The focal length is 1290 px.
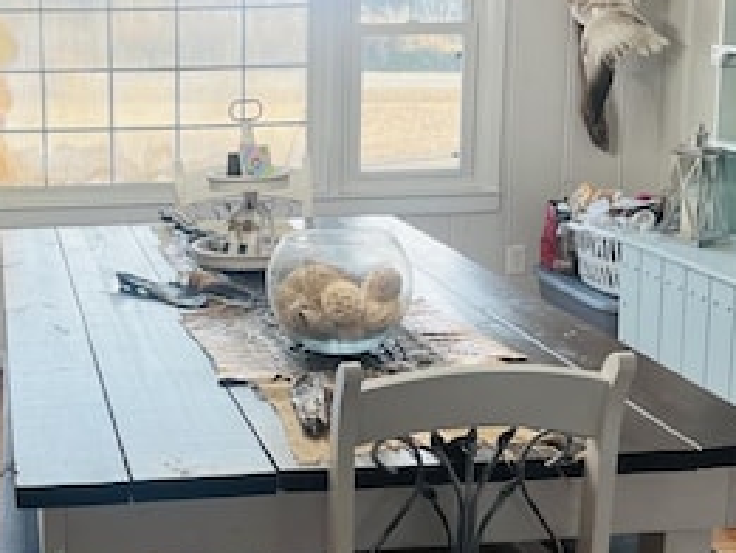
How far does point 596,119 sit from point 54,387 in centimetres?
357

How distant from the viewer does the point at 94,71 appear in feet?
16.9

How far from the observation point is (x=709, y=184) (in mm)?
4446

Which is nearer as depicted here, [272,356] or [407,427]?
[407,427]

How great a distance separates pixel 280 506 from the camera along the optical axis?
2.09 m

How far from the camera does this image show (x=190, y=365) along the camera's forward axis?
2.54 m

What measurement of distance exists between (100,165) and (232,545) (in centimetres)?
341

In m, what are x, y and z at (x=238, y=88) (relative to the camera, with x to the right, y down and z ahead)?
(-0.54, -0.78, 5.33)

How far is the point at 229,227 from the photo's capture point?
11.1 ft

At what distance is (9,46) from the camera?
5021 mm

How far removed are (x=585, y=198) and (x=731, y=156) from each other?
769mm

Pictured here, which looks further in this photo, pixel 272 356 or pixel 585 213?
pixel 585 213

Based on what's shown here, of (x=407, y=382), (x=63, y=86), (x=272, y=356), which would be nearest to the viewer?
(x=407, y=382)

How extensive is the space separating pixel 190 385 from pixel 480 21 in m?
3.44

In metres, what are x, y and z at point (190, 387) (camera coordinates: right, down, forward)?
(-0.33, 0.21, 2.40)

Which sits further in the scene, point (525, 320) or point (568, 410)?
point (525, 320)

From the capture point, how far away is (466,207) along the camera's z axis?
5605 millimetres

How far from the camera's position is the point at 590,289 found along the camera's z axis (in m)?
5.12

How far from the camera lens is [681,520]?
2.30 metres

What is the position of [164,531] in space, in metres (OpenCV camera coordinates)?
(-0.32, 0.41, 2.04)

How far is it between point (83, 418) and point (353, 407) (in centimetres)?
60

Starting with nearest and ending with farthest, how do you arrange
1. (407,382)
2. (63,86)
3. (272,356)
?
(407,382) < (272,356) < (63,86)

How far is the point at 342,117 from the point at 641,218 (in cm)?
130
